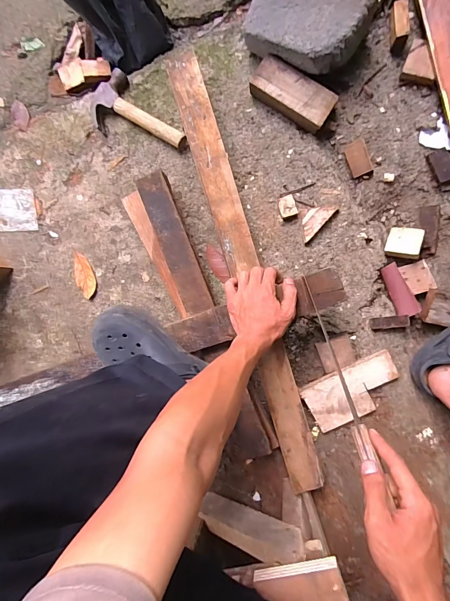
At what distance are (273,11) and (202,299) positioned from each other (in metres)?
0.51

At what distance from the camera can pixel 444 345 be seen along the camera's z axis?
0.56m

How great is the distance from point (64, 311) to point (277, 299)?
0.50 m

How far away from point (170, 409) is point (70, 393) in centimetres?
15.9

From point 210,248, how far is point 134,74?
0.40 m

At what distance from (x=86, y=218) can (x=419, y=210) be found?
0.67m

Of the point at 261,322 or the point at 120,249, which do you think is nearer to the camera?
the point at 261,322

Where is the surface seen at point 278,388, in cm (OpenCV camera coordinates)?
(9.5, 15.7, 60.2)

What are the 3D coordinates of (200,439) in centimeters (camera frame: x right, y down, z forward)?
(-2.2, 12.6, 30.8)

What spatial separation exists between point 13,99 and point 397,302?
0.92 meters

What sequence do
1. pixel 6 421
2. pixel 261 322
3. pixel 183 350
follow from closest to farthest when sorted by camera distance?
pixel 6 421 → pixel 261 322 → pixel 183 350

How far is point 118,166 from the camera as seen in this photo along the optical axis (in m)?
0.72

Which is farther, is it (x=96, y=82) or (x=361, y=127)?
(x=96, y=82)

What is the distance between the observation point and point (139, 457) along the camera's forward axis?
0.28m

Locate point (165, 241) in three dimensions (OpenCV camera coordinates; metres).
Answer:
(-0.110, -0.110, 0.625)

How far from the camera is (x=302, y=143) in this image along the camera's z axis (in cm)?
65.2

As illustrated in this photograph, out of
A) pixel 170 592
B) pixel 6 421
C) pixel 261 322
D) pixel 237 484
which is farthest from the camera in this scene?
pixel 237 484

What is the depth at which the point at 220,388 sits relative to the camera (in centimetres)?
36.7

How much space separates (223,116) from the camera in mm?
674

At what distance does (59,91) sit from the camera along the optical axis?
2.477 ft

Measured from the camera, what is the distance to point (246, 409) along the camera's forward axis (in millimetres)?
616

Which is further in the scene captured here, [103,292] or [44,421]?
[103,292]

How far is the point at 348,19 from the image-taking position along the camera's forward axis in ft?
1.76
